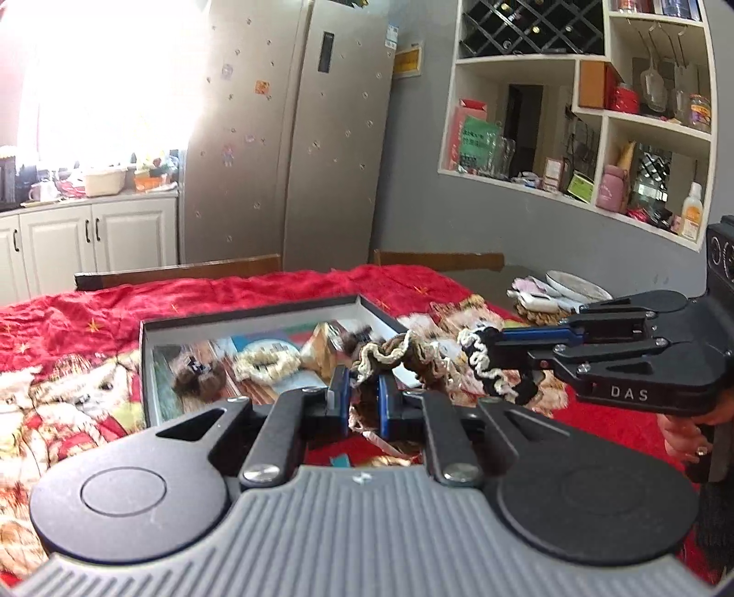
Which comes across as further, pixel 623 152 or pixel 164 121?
pixel 164 121

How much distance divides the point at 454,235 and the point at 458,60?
790 mm

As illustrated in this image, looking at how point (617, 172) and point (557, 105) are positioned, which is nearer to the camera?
point (617, 172)

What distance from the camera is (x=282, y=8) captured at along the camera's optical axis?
104.4 centimetres

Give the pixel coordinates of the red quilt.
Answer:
(69, 317)

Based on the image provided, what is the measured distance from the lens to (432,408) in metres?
0.092

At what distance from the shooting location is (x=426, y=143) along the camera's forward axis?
1445mm

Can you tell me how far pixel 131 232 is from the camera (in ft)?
4.584

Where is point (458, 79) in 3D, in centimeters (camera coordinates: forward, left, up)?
(125.5, -41.7, 93.3)

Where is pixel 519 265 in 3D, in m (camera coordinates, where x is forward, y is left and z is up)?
(1.128, -0.559, 0.095)

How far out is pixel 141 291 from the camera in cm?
49.9

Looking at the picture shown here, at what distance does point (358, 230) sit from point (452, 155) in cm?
60.3

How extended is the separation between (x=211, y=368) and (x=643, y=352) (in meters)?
0.357

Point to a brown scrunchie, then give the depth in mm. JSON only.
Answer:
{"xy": [383, 356], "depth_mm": 150}

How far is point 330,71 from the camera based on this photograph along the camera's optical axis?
4.227 feet

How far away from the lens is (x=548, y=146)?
187.2 centimetres

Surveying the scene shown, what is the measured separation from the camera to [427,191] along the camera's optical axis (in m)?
1.487

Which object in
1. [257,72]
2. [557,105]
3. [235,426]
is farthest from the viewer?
[557,105]

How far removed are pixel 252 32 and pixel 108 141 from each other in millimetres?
1158
